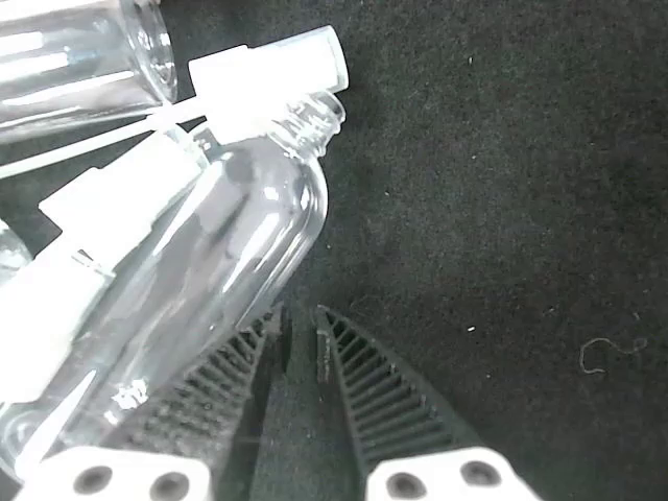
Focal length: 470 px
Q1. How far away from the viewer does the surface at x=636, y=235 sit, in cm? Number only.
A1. 15.4

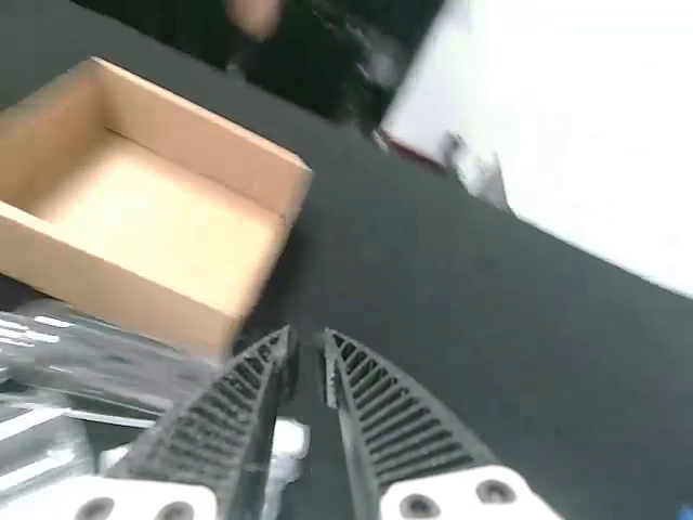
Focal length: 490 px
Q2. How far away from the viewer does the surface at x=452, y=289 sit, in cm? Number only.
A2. 40.0

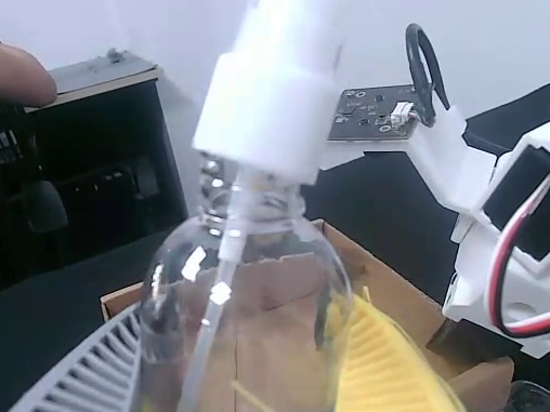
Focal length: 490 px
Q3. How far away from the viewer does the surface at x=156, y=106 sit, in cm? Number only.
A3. 156.1

